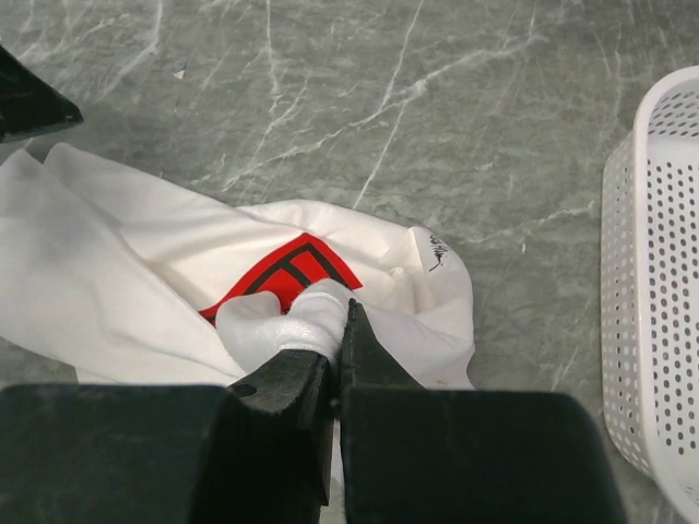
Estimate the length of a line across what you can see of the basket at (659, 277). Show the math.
Real span ≈ 28.1 cm
Opposite edges: (649, 92), (649, 475)
Span in the image = 475 - 92 = 383 px
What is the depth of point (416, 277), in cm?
31.2
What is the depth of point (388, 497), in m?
0.029
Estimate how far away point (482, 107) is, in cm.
42.0
